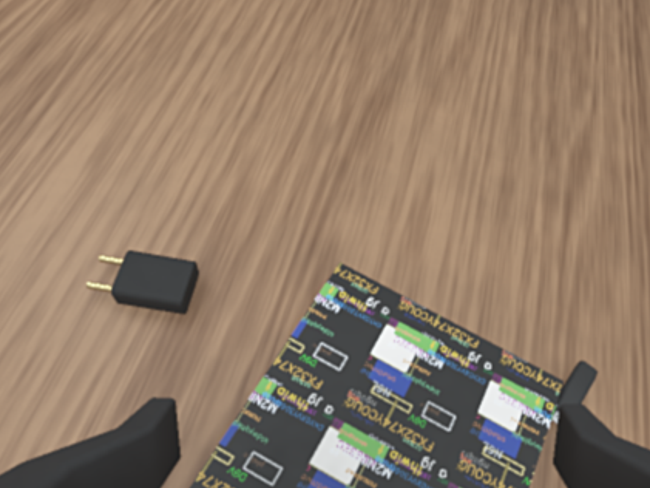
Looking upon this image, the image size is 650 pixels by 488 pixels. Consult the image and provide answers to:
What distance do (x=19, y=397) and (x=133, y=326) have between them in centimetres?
6.7

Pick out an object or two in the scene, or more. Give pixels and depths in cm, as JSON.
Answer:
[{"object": "book", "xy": [377, 428], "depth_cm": 27.6}, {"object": "plug", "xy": [576, 386], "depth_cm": 30.7}]

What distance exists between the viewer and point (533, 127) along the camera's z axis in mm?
443

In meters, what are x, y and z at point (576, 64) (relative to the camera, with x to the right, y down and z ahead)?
(0.246, -0.174, 0.496)

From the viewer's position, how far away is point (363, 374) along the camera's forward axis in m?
0.29

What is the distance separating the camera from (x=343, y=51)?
0.47 m

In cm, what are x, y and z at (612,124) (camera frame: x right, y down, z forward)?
(26.1, -10.8, 45.4)

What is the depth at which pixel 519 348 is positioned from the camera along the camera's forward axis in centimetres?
32.7

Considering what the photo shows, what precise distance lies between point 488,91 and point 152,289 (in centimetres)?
33.2

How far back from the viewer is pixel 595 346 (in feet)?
1.09

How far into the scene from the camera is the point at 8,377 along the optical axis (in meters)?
0.30

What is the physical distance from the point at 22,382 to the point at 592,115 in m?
0.48

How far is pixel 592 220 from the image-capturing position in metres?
0.39

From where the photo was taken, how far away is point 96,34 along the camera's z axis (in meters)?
0.45
